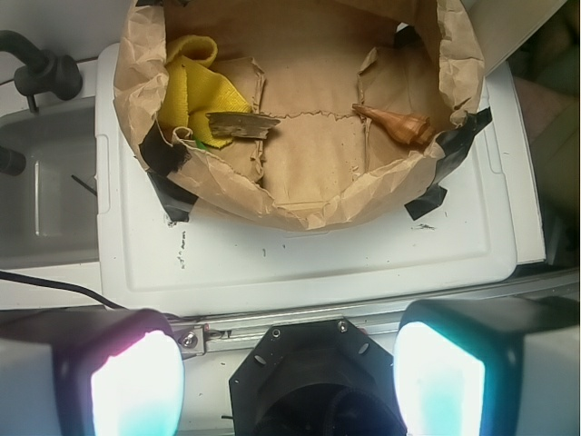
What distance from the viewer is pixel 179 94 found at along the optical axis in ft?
0.763

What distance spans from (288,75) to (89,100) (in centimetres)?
22.8

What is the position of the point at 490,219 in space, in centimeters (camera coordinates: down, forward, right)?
(-0.3, 28.7, 21.4)

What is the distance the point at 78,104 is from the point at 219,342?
12.22 inches

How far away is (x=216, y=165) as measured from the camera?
17.1 centimetres

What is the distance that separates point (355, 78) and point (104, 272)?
323mm

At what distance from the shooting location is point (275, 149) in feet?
0.981

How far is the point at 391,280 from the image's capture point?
284 mm

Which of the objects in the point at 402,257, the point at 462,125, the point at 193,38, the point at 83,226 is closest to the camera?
the point at 462,125

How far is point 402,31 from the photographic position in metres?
0.286

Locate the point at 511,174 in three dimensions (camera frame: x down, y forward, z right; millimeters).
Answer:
(-49, 290, 241)

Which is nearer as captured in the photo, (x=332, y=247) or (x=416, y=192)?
(x=416, y=192)

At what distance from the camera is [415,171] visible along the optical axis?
0.176m

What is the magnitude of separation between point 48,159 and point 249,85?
0.893 ft

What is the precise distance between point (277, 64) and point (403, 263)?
0.238m

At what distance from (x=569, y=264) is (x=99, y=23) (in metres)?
0.567

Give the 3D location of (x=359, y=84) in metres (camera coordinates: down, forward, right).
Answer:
(-0.137, 0.294, 0.084)

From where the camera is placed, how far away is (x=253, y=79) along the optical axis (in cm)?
30.0

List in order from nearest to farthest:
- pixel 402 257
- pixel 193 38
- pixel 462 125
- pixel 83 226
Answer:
pixel 462 125 → pixel 193 38 → pixel 402 257 → pixel 83 226

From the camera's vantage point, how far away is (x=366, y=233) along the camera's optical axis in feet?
0.950

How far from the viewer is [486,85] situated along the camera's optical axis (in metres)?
0.299

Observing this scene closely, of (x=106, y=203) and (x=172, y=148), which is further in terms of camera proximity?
(x=106, y=203)

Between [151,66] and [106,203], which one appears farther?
[106,203]
